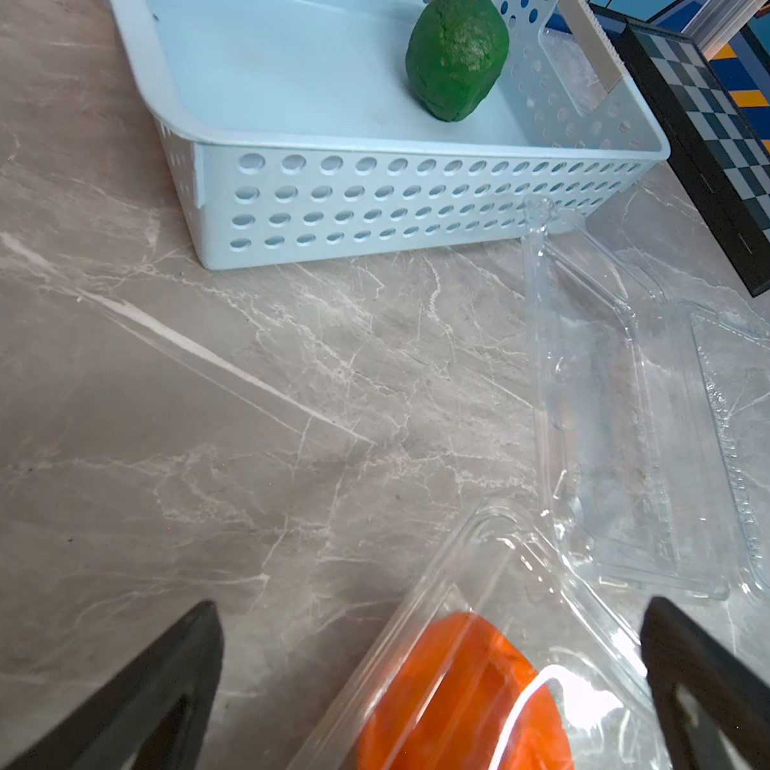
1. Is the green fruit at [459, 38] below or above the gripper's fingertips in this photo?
The green fruit at [459, 38] appears above the gripper's fingertips in the photo.
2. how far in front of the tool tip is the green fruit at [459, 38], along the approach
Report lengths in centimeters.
Close to 28.9cm.
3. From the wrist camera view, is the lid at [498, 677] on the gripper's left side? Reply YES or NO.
NO.
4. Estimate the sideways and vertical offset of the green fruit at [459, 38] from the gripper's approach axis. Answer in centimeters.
Move the gripper 1.4cm right and 14.8cm up.
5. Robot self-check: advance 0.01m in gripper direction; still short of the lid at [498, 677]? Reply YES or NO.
YES.
